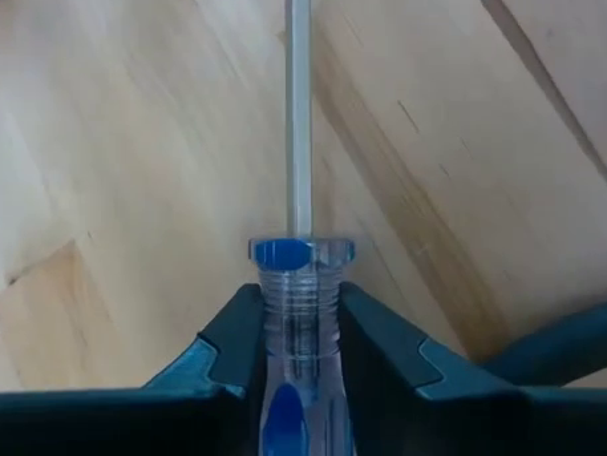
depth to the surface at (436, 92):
0.089 metres
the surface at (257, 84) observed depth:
0.097 metres
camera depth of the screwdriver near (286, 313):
0.093 metres
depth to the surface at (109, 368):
0.112 metres
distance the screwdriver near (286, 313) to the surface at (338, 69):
0.053 metres
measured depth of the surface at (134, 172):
0.106 metres
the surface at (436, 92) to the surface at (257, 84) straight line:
0.038 metres
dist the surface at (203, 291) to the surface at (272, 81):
0.052 metres
